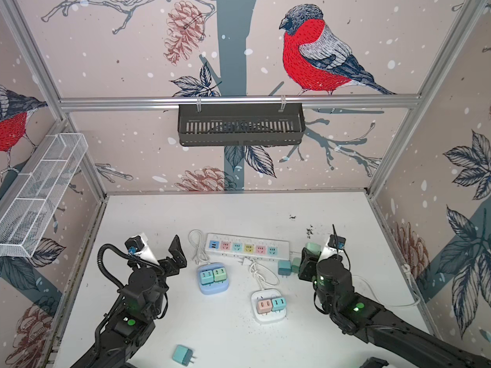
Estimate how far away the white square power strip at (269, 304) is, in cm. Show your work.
Real span ≈ 10.6 cm
Edge pixels: (269, 287), (269, 322)
Span in the image = 322 - 287 = 35 px
Focal length ≈ 280 px
Depth = focal length × real span / span in the image = 280 × 10.6 / 35 = 84.8 cm
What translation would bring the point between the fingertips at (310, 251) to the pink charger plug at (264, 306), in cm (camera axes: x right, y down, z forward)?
-13.3, 16.3, 0.5
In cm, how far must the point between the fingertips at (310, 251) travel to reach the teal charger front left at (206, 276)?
32.4
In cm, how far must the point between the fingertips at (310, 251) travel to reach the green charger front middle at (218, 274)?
29.1
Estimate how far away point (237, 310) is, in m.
0.90
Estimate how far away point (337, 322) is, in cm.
60.9
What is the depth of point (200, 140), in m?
0.93
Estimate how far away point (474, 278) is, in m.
0.75
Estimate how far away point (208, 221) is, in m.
1.14
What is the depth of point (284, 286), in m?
0.95
